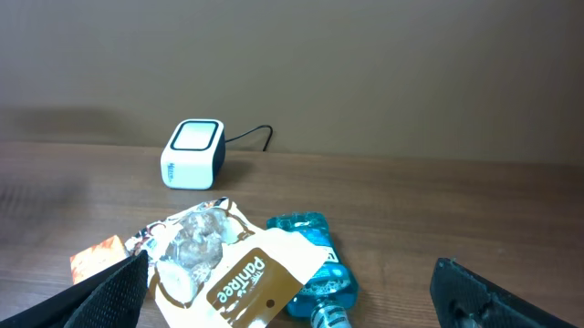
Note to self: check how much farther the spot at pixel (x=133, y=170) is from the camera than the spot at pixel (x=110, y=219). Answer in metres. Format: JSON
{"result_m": 0.136}
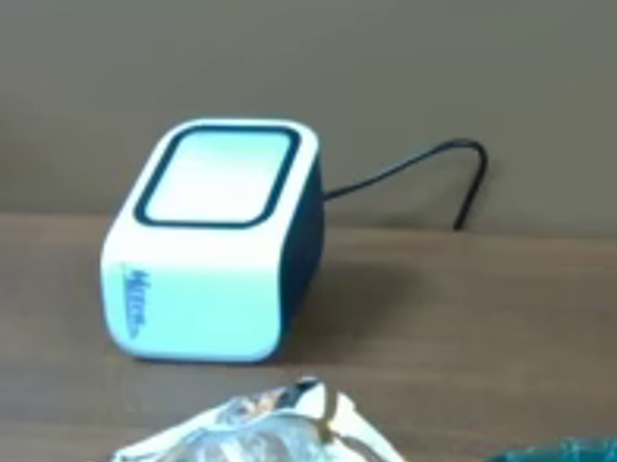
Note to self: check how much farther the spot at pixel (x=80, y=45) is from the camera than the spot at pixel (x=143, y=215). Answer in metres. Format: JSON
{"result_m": 0.143}
